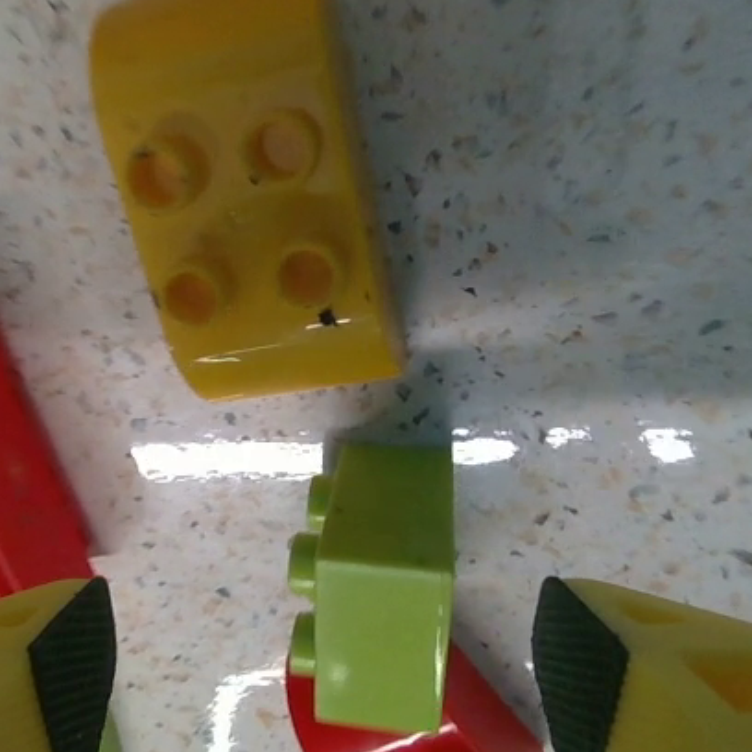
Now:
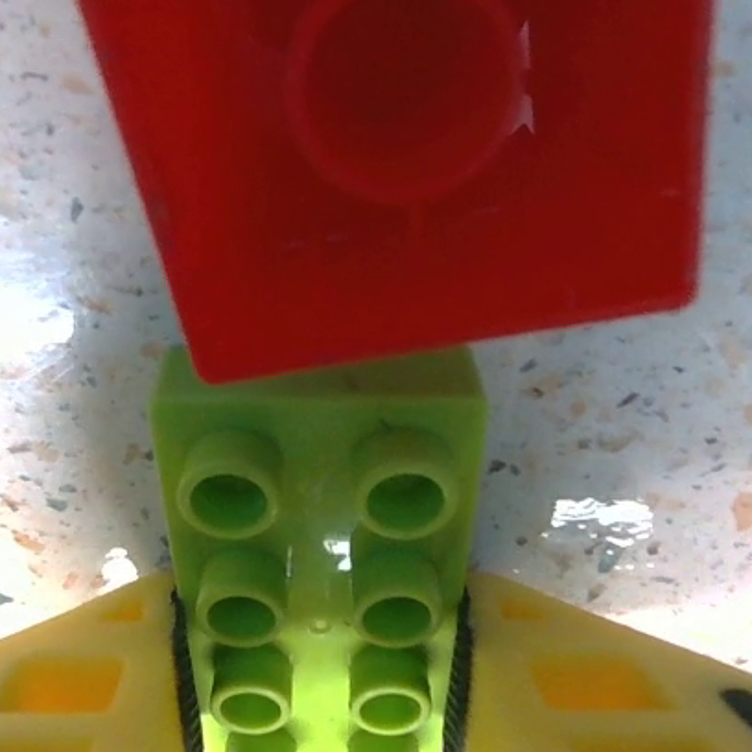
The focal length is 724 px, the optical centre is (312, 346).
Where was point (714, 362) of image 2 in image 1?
[208, 642]
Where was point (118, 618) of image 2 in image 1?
on the gripper
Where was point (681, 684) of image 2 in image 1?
on the gripper
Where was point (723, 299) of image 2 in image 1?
[197, 615]
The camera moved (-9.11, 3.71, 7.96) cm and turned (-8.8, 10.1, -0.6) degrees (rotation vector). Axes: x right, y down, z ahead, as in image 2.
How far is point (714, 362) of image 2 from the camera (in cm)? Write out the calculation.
Match in image 1: (208, 642)
Lens distortion: small
Without the rotation = (208, 642) rotated by (8.8, -10.1, 0.6) degrees = (79, 526)
Disparity in x = 79 − 714 = -635 px
Pixels from centre = 79 − 312 = -233 px
Depth = (focal length × move right − pixels from centre × move ahead) ÷ disparity = (724 × (-9.11) − (-233) × 7.96) ÷ (-635) = (-6595.64 − (-1854.68)) ÷ (-635) = -4740.96 ÷ (-635) = 7.5 cm
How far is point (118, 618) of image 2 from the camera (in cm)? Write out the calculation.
Match in image 1: it moves with the camera, so can't triangulate
Depth ≈ 7.7 cm
